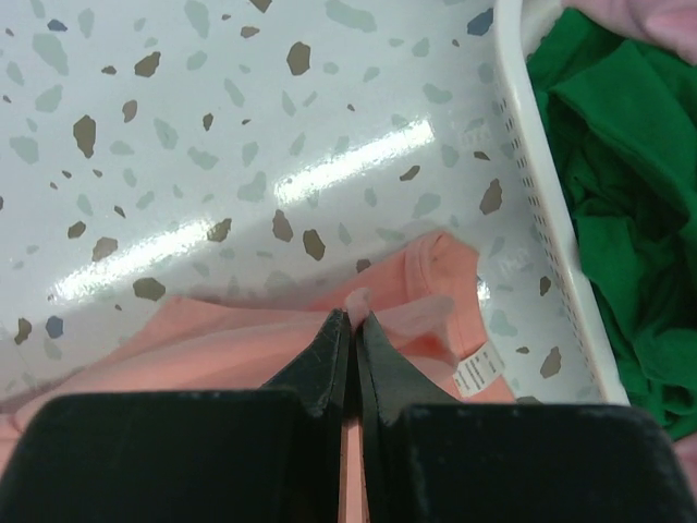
1. Give me the range from the camera to pixel column 263, row 184.
Options: 268 millimetres | 939 millimetres | 143 millimetres | 502 millimetres
268 millimetres
2. Depth of pixel column 408, row 298 from the viewer?
Options: 267 millimetres | 470 millimetres
267 millimetres
3. Tell me the distance between pixel column 408, row 298 and pixel column 658, row 220.
Options: 135 millimetres | 287 millimetres
135 millimetres
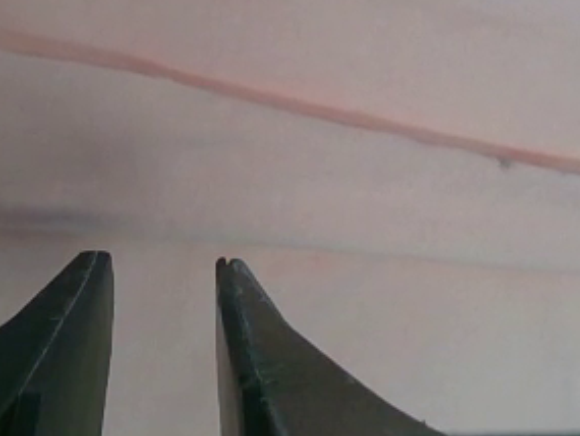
4. Give me the range from the camera to pixel column 15, row 212.
Options: 173 millimetres | 612 millimetres | 402 millimetres | 264 millimetres
173 millimetres
5. Depth of pixel column 308, row 210 from the viewer?
Options: 368 millimetres | 214 millimetres
214 millimetres
6. Tell me the distance between pixel column 35, row 68 and pixel column 306, row 76.
Options: 9 millimetres | 35 millimetres | 69 millimetres | 18 millimetres
69 millimetres
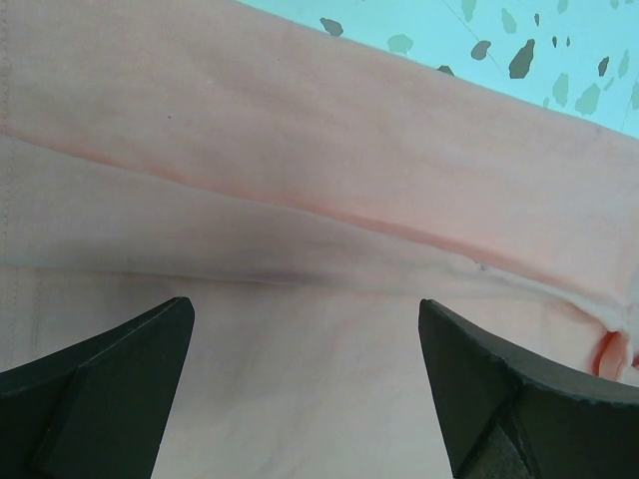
7. Give me the range from the camera to pixel column 332, row 245.
Options: 302 millimetres | 196 millimetres
196 millimetres
8. Depth of pixel column 364, row 434 from the viewer?
Options: 338 millimetres | 236 millimetres | 165 millimetres
236 millimetres
9. Tell me the distance between pixel column 394, row 213 and pixel column 151, row 143.
Options: 213 millimetres | 373 millimetres | 121 millimetres
121 millimetres
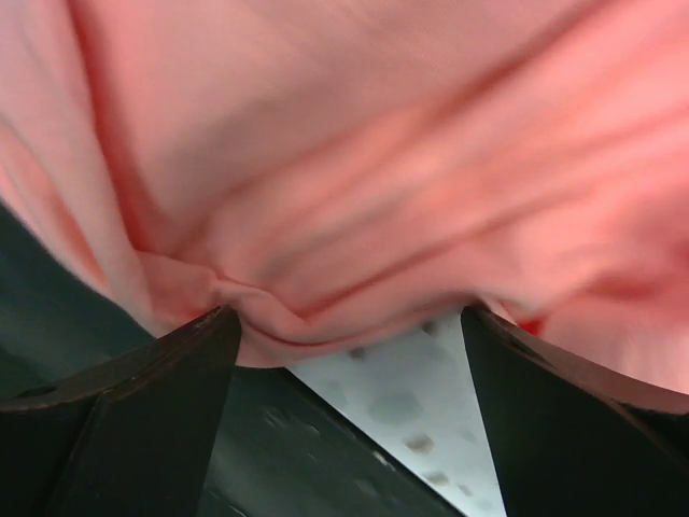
10. Give me the range from the camera to pixel column 557, row 434.
Options: 514 millimetres | 279 millimetres | 152 millimetres | 82 millimetres
82 millimetres
11. Depth of pixel column 481, row 72 from the viewer?
Options: 577 millimetres | 276 millimetres | 1206 millimetres | 132 millimetres
132 millimetres
12. Tell me the distance between pixel column 6, row 198 and pixel column 557, row 434.
Options: 54 millimetres | 30 millimetres | 179 millimetres | 99 millimetres
179 millimetres
